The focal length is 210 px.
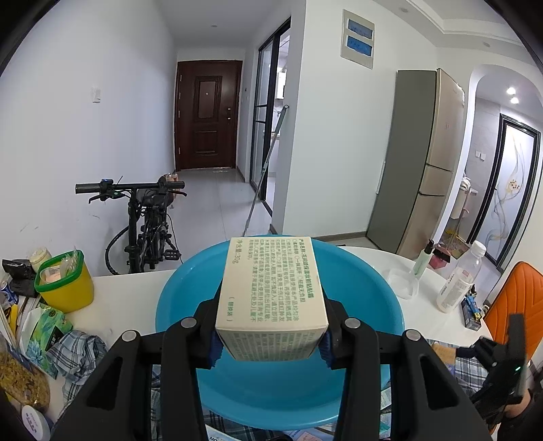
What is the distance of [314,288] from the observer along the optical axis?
0.275 ft

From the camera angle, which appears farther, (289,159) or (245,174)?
(245,174)

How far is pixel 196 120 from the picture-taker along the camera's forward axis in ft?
10.826

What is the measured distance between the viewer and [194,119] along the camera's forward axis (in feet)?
10.788

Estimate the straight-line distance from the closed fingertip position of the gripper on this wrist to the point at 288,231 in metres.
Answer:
1.671

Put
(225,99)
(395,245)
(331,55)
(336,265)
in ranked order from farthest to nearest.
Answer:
(225,99) > (395,245) > (331,55) > (336,265)

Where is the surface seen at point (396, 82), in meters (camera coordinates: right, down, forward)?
(1.114, -1.298, 1.243)

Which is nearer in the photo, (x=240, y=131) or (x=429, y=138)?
(x=429, y=138)

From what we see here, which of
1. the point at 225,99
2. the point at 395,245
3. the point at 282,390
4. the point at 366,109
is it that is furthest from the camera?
the point at 225,99

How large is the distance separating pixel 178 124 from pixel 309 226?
3.133 metres

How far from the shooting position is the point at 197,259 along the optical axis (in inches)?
13.28

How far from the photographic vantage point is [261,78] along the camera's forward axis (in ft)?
7.620

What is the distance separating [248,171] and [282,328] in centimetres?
337.3

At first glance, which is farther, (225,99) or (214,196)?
(225,99)

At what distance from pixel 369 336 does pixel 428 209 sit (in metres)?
1.943

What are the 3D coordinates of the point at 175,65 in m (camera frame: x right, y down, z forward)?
(-1.671, -2.897, 2.536)

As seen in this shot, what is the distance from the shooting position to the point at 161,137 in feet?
7.823

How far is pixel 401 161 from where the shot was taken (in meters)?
1.452

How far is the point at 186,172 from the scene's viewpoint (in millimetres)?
3691

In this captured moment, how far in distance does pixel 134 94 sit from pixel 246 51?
2566 millimetres

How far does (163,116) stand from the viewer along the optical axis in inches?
93.05

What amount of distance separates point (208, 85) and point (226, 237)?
297.8cm

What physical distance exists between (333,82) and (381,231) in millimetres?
1390

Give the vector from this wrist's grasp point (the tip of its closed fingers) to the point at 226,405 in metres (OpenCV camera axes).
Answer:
(-0.040, 0.126, 0.006)

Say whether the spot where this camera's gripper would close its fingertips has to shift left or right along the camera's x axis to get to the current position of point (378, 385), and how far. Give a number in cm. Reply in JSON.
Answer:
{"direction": "right", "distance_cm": 3.2}

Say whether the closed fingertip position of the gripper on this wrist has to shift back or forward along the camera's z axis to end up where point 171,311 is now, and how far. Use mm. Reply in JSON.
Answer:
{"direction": "forward", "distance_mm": 108}

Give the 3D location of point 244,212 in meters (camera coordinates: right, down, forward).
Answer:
(-0.302, -0.200, 2.430)
